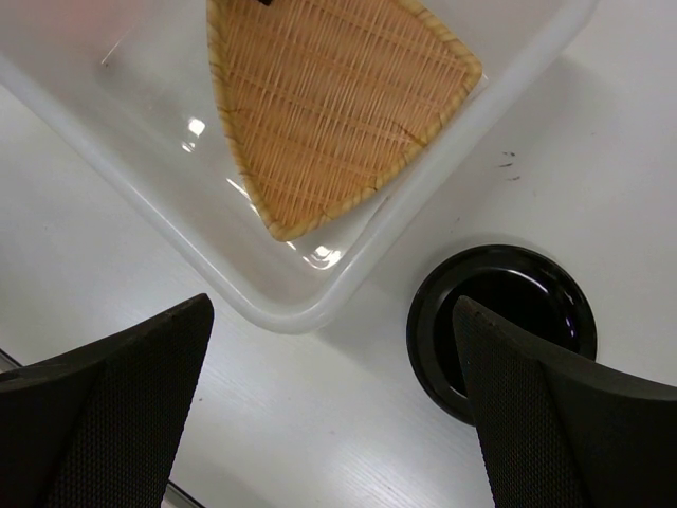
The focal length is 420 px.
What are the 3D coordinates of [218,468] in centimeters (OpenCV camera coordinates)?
(-11.5, 19.2, 36.4)

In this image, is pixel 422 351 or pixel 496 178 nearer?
pixel 422 351

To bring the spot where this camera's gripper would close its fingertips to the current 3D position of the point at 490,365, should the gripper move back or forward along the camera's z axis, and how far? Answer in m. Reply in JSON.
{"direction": "back", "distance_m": 0.041}

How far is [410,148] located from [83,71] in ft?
1.13

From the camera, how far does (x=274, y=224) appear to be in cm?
32.9

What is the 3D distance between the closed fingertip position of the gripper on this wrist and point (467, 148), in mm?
146

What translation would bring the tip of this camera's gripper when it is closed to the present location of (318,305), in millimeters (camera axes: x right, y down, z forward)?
(-11, 13, 93)

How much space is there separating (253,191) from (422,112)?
0.15 metres

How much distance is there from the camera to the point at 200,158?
0.39 m

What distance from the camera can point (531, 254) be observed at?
338mm

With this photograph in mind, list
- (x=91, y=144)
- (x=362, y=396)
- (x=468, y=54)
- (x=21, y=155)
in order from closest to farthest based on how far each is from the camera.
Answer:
(x=91, y=144), (x=468, y=54), (x=362, y=396), (x=21, y=155)

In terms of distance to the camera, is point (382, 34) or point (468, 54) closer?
point (468, 54)

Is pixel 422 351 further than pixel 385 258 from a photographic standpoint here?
No

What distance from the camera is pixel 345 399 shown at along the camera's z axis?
35.9 centimetres

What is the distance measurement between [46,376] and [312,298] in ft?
0.56

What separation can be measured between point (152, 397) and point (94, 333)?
0.35m

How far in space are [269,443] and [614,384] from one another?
0.34 meters

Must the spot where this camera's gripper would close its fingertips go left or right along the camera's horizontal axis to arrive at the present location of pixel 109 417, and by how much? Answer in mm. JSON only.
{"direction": "left", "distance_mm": 44}

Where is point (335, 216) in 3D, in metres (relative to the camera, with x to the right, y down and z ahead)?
(-0.010, -0.028, 0.342)

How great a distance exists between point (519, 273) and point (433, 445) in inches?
6.33

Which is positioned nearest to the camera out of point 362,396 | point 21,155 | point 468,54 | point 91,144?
point 91,144

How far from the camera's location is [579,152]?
358 millimetres

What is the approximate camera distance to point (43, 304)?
0.40 m

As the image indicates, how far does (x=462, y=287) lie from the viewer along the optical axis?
0.34 meters

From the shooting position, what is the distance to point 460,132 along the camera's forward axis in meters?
0.24

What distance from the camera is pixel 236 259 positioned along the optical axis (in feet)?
0.86

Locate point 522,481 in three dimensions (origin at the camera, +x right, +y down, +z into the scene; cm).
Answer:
(3.8, 5.0, 8.9)
